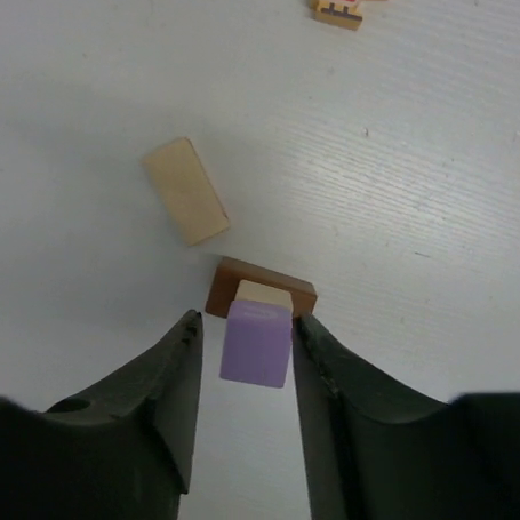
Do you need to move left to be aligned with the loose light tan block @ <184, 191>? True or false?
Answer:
true
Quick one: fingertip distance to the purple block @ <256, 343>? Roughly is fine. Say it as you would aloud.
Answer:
five centimetres
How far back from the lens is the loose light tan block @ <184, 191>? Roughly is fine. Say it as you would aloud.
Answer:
twenty-six centimetres
